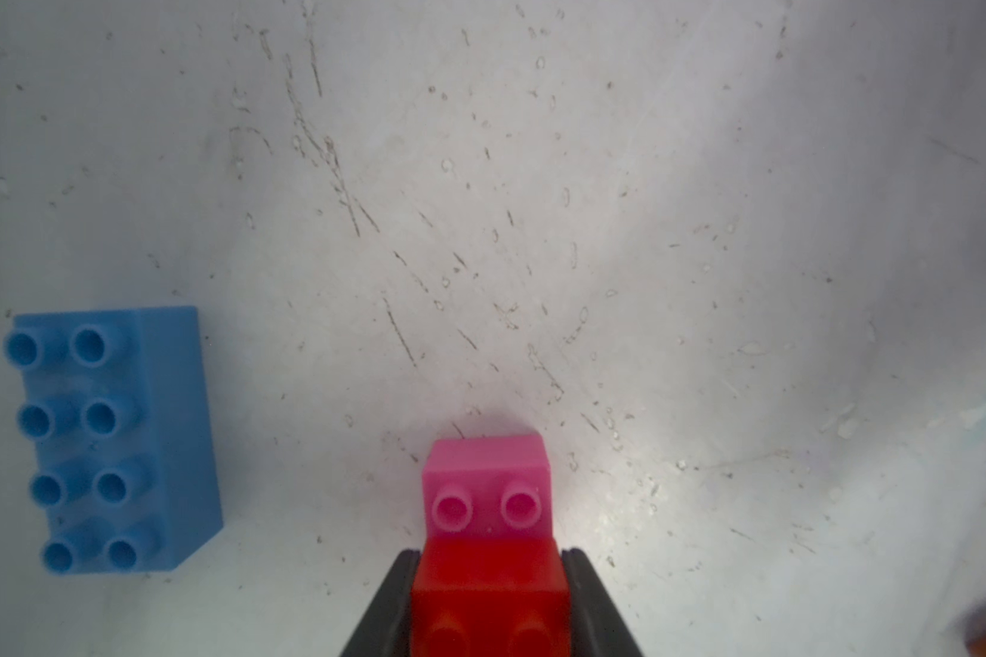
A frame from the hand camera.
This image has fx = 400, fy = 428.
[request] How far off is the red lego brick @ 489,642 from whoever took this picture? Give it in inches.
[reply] The camera is 3.0 inches from the red lego brick @ 489,642.
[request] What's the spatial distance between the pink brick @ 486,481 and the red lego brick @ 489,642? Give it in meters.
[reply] Around 0.029 meters.
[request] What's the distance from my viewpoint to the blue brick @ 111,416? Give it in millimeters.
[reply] Maybe 97 millimeters.
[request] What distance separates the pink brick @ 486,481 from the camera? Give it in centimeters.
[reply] About 9.4 centimeters.
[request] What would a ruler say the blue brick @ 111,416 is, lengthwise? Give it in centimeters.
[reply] I make the blue brick @ 111,416 about 5.9 centimeters.
